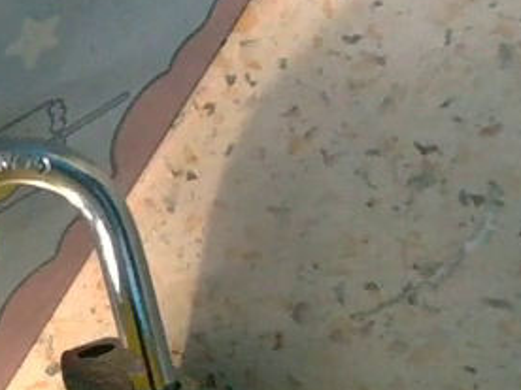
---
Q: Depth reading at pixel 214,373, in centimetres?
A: Its depth is about 10.6 cm.
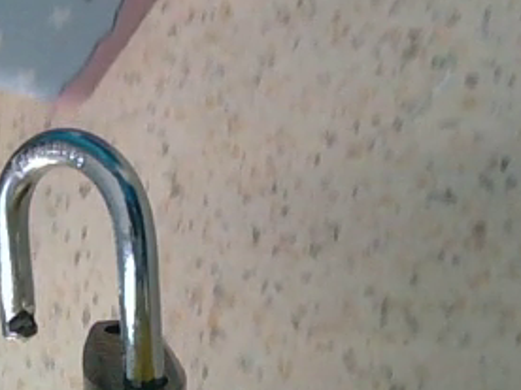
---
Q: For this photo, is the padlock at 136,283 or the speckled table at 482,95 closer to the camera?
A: the padlock
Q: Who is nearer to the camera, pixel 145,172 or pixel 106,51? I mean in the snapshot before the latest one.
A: The closer one is pixel 106,51.
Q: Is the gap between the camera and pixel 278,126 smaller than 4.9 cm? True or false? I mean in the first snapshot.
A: false
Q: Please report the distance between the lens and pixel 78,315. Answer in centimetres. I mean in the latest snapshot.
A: It's roughly 19.3 cm from the lens.
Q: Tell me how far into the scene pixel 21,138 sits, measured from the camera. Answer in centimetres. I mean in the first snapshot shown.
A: Roughly 7.8 cm from the viewpoint.
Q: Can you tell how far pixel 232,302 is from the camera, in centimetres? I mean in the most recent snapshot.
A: The depth is 16.8 cm.
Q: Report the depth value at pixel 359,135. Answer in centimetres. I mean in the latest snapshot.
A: Its depth is about 15.8 cm.
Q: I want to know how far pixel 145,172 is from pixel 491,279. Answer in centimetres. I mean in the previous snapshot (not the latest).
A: They're about 5.0 cm apart.
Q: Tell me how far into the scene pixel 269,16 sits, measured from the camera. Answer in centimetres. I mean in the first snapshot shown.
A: It's about 10.7 cm away.
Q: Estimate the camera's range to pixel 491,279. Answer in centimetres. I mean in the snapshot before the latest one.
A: It's 9.3 cm away.
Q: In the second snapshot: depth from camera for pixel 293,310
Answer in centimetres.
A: Pixel 293,310 sits about 16.0 cm away.
